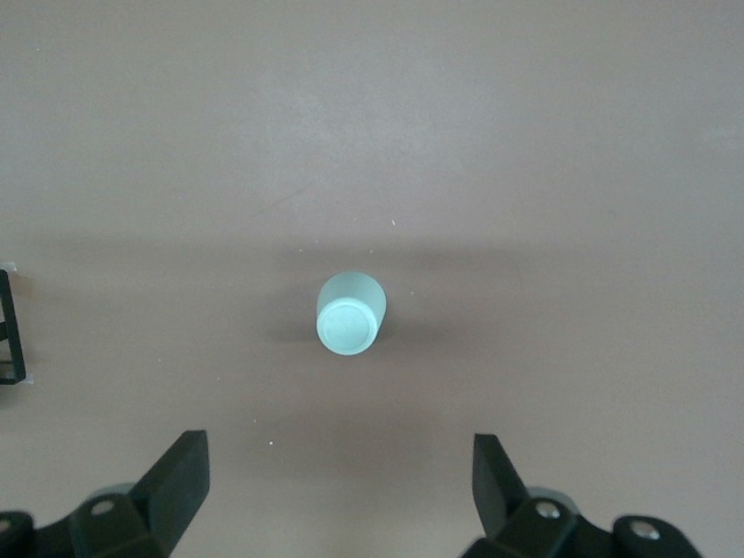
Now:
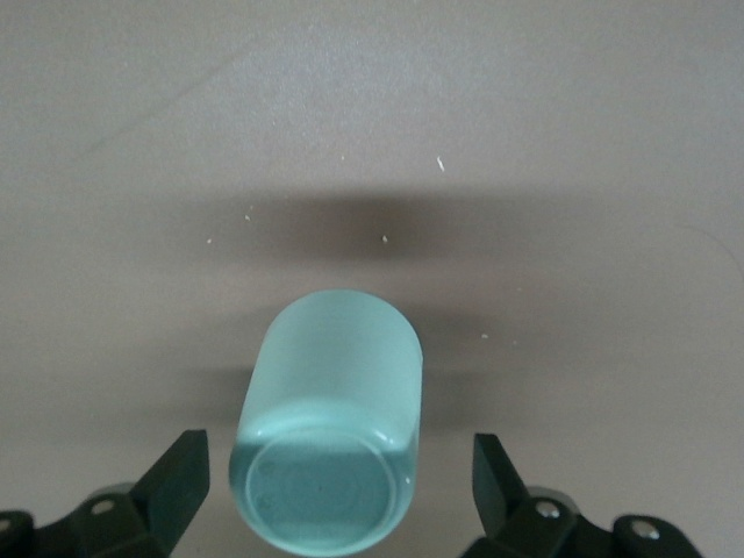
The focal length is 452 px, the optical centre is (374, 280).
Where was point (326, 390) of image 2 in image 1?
[349, 297]
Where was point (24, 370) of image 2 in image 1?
[216, 304]
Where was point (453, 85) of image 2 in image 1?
[398, 193]
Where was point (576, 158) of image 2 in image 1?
[446, 222]
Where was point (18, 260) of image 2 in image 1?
[221, 256]
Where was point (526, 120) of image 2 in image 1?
[426, 207]
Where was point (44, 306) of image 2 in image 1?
[229, 276]
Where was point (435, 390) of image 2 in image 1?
[392, 317]
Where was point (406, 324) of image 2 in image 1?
[379, 287]
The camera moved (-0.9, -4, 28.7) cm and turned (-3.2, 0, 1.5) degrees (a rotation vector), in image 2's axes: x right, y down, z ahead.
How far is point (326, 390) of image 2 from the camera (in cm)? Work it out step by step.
In image 1: (349, 297)
Lens distortion: small
Corrected for the turn = (349, 297) rotated by (3.2, 0, -1.5) degrees = (349, 272)
Parallax in y = 272 - 390 = -118 px
Pixels from centre = 272 - 280 = -8 px
Depth = (focal length * move down - pixels from centre * move ahead) / parallax = (452 * (-4) - (-8) * 28.7) / (-118) = (-1808 - (-229.6)) / (-118) = -1578.4 / (-118) = 13.4 cm
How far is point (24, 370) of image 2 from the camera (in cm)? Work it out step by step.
In image 1: (216, 304)
Lens distortion: small
Corrected for the turn = (216, 304) rotated by (3.2, 0, -1.5) degrees = (217, 283)
Parallax in x = 217 - 24 = 193 px
Pixels from centre = 217 - 374 = -157 px
Depth = (focal length * move right - pixels from centre * move ahead) / parallax = (452 * (-0.9) - (-157) * 28.7) / 193 = (-406.8 - (-4505.9)) / 193 = 4099.1 / 193 = 21.2 cm
